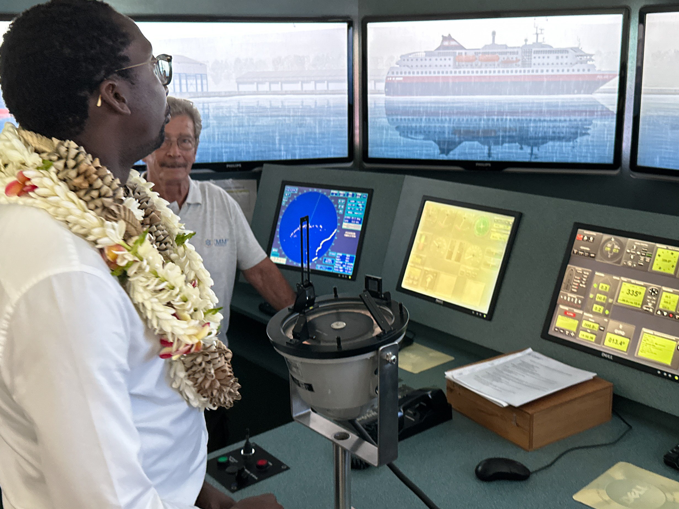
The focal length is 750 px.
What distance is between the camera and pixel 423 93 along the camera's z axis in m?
3.37

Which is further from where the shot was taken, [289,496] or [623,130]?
[623,130]

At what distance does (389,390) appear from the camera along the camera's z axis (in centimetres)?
126

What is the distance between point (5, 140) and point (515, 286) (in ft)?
4.74

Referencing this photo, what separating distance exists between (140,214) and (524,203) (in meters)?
1.33

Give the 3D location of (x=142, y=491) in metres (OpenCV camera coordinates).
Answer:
(-0.25, 0.30, 0.96)

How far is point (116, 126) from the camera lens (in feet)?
3.45

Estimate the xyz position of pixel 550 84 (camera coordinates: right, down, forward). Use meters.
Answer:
(0.90, -0.72, 3.18)

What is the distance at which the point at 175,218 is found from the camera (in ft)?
4.32

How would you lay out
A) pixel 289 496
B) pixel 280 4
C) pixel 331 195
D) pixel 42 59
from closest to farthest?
pixel 42 59, pixel 289 496, pixel 331 195, pixel 280 4

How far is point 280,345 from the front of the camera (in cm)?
122

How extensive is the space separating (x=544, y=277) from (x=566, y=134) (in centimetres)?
136

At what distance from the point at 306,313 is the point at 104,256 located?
0.42 m

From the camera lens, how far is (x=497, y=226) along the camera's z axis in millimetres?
2200

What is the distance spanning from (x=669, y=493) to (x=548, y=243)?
2.46 feet

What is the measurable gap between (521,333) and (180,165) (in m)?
1.21

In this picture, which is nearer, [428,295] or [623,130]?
[428,295]

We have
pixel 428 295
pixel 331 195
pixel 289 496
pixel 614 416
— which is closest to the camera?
pixel 289 496

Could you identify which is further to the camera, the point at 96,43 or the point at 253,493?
the point at 253,493

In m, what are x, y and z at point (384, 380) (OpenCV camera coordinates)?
(0.07, 0.21, 1.25)

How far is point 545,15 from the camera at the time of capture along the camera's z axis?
3126 millimetres

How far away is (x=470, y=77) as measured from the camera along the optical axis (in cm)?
329

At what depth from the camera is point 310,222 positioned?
2.94 metres
